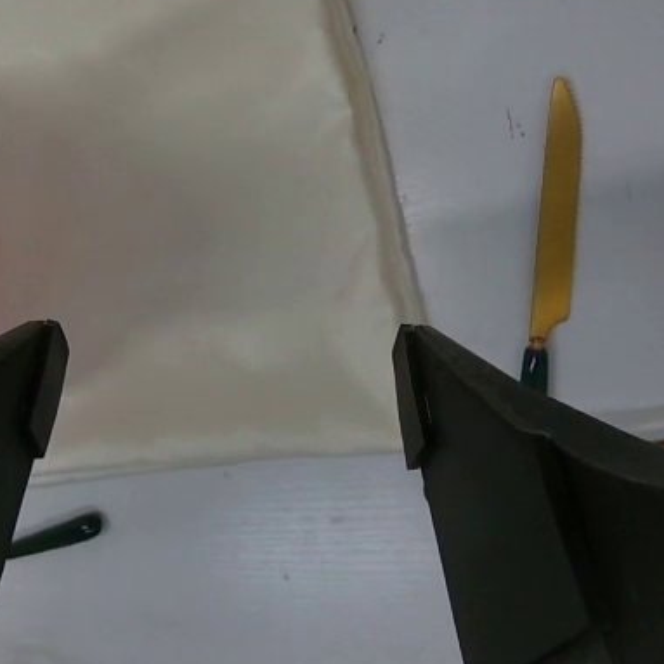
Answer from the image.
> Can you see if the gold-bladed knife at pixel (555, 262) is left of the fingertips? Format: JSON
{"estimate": false}
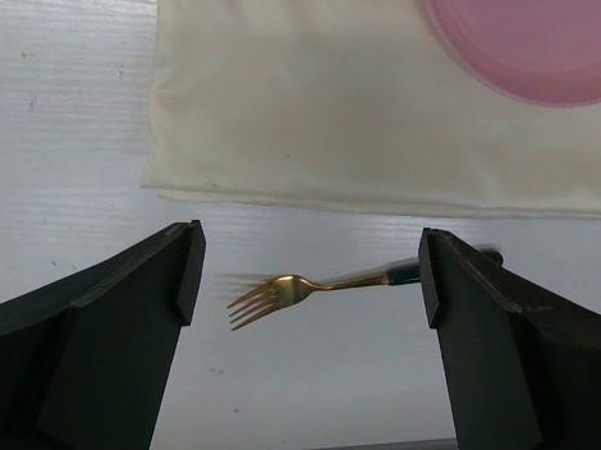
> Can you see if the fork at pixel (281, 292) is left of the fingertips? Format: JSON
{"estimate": true}
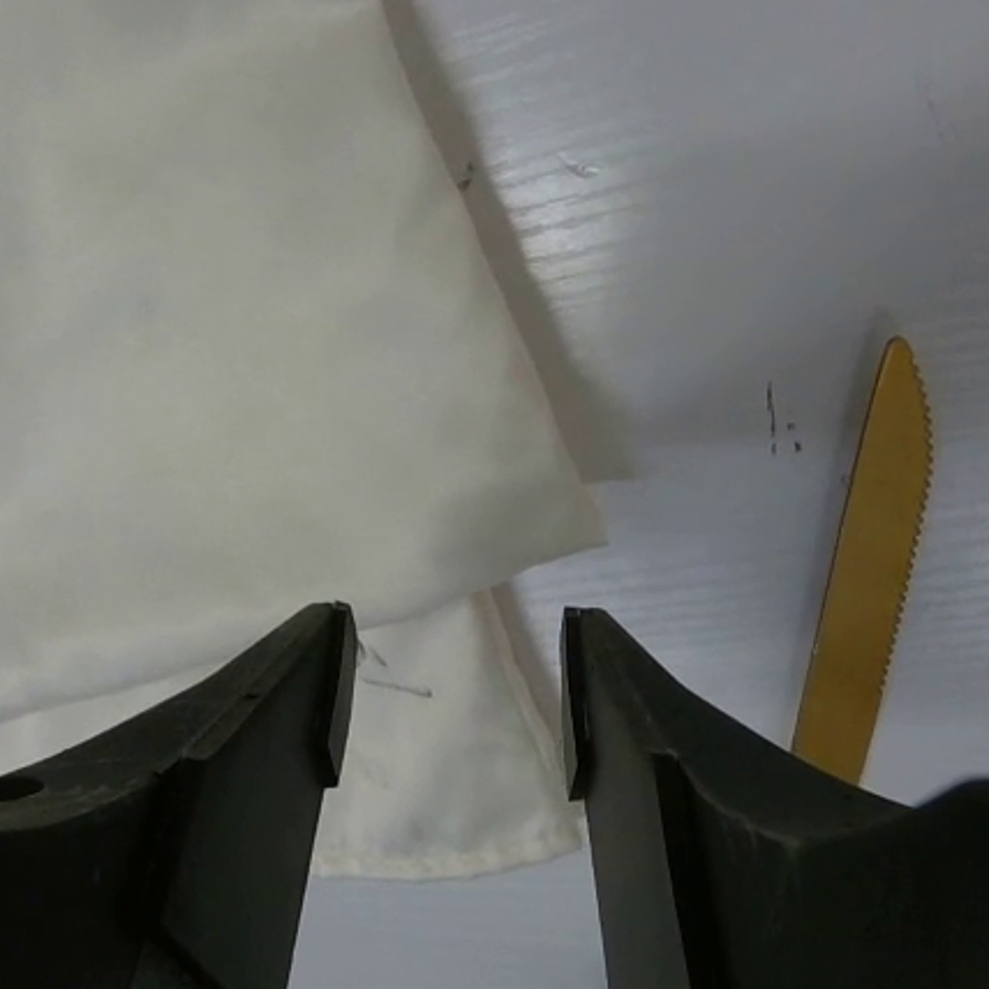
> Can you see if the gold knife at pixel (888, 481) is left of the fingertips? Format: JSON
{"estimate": false}
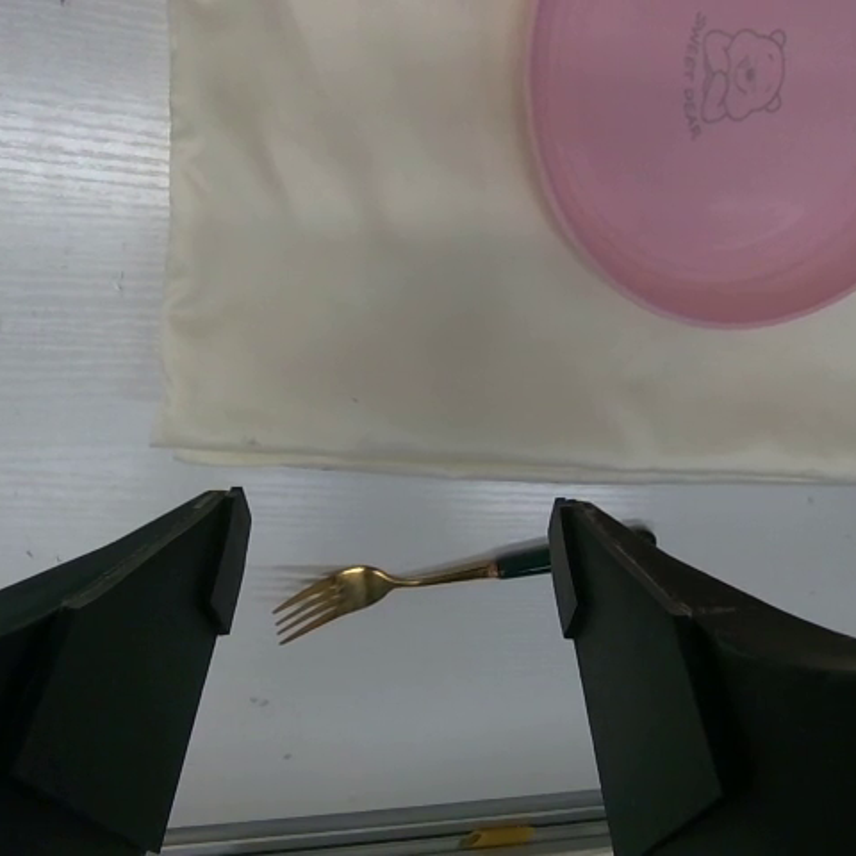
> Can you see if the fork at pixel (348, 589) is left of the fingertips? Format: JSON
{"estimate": true}
